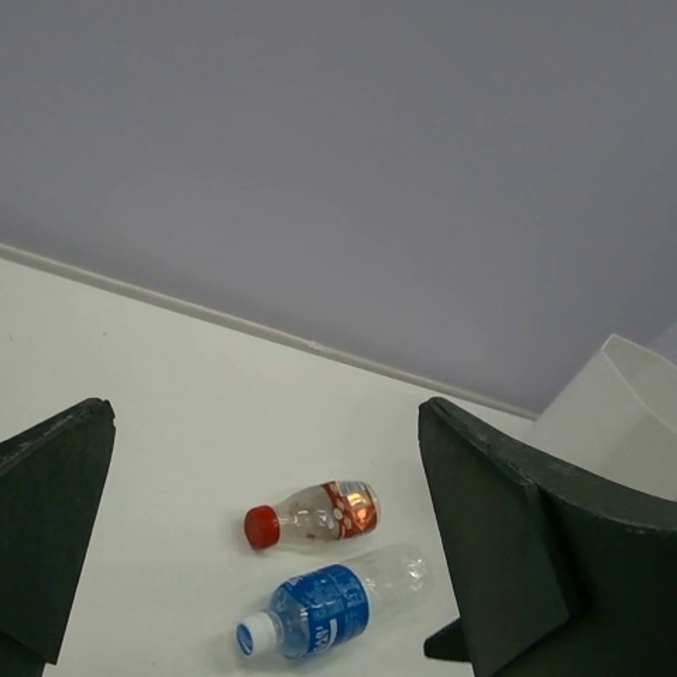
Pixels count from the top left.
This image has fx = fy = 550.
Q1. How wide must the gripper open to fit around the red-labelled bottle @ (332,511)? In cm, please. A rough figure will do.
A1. 5 cm, roughly.

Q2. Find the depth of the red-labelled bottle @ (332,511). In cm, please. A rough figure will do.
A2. About 56 cm.

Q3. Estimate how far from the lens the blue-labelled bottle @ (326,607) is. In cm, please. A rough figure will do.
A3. I'd estimate 46 cm.

